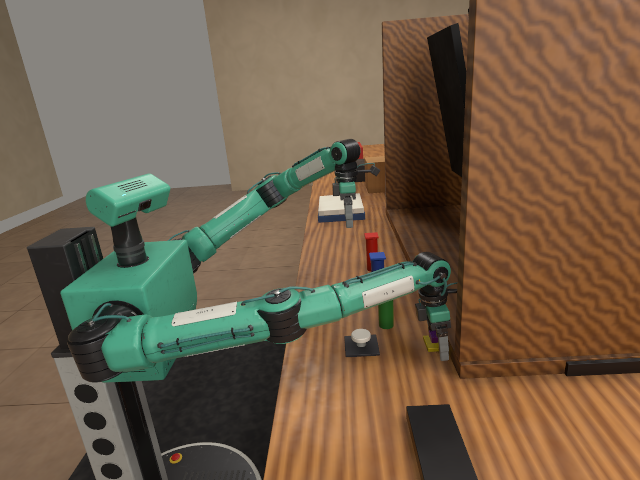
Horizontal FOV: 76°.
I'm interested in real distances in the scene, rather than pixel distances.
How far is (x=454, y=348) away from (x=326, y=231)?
111.6 centimetres

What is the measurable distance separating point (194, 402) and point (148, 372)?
1386mm

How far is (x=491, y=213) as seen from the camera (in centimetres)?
84.1

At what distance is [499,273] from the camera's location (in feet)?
2.909

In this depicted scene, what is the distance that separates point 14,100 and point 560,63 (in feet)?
28.831

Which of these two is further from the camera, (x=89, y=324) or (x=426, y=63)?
(x=426, y=63)

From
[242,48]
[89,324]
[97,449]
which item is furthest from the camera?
[242,48]

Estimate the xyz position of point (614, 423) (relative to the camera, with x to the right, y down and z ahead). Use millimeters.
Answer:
(583, 363, 817)

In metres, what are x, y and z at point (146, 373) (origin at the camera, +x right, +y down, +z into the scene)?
(-0.450, 0.346, 1.070)

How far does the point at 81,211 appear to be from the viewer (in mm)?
6858

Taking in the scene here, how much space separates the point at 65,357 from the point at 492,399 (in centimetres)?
107.9

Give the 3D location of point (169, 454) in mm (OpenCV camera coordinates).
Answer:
(-599, 853, 1642)

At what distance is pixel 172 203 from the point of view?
22.629 ft

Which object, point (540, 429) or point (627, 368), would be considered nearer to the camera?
point (540, 429)

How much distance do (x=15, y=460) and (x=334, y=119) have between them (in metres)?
6.101

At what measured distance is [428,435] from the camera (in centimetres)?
78.7

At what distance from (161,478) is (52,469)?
3.088ft

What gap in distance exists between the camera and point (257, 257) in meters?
4.327

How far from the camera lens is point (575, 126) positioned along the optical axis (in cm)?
77.9

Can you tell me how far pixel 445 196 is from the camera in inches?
84.49

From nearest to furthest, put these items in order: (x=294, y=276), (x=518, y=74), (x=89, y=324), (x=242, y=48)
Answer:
1. (x=518, y=74)
2. (x=89, y=324)
3. (x=294, y=276)
4. (x=242, y=48)

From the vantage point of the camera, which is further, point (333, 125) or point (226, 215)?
point (333, 125)

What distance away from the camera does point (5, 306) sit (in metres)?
3.685
